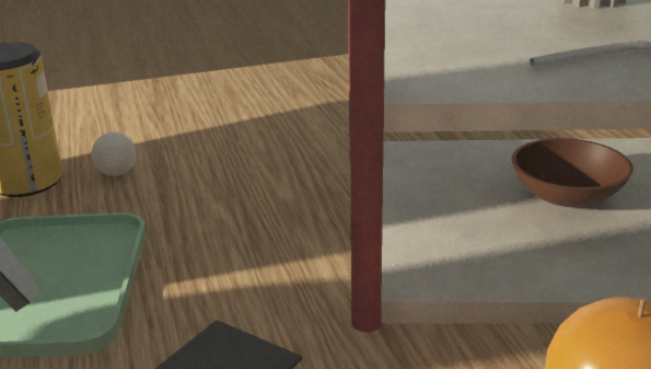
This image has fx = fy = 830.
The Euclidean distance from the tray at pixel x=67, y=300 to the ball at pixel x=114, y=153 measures 7.4 in.
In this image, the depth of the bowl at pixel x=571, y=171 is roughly 27.1 in.
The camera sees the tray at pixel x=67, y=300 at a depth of 22.7 in.
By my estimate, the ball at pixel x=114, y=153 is 28.7 in from the camera.
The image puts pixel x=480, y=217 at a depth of 25.2 in.
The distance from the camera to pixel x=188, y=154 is 31.1 in.
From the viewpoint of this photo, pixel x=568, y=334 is 17.2 in away.
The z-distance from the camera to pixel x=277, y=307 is 22.4 in.
